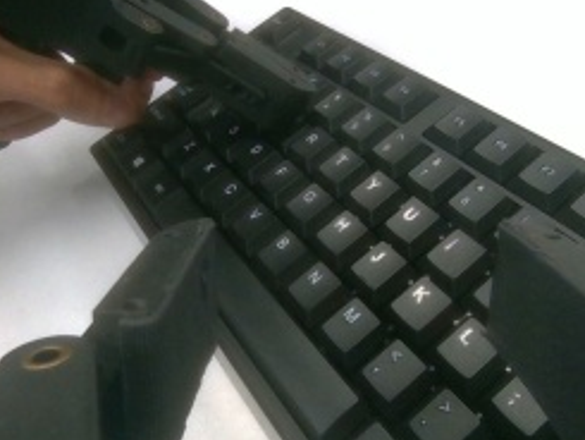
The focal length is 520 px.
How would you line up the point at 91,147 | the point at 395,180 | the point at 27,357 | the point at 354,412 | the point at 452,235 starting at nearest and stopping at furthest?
the point at 27,357 → the point at 354,412 → the point at 452,235 → the point at 395,180 → the point at 91,147

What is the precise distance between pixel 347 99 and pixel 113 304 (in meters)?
0.161

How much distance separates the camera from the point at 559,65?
0.221 meters

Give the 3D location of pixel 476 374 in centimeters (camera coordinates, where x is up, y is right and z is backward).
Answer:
(-4.0, 4.8, -13.4)

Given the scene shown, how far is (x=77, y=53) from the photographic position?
6.96 inches

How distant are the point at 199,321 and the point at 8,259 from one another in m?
0.202

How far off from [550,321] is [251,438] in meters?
0.113

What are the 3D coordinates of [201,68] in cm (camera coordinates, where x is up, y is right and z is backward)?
(5.7, -3.4, -19.7)

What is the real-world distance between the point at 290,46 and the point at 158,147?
0.267ft

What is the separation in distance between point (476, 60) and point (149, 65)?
0.147 metres

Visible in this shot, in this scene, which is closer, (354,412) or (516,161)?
(354,412)

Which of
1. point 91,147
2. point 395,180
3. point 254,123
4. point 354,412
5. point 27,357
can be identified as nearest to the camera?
point 27,357

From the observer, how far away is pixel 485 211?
0.528 feet

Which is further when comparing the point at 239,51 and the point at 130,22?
the point at 239,51

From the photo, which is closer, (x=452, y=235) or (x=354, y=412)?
(x=354, y=412)

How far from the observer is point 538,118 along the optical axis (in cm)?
20.7

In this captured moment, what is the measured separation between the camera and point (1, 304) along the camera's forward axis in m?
0.231

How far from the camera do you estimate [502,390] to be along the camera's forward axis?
0.424 ft

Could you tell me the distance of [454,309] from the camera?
147 mm

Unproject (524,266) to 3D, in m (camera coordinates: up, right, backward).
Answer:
(-0.008, 0.039, -0.085)

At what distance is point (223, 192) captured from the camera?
0.672ft

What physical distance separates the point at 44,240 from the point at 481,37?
0.230 meters

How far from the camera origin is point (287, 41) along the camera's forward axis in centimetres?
25.8
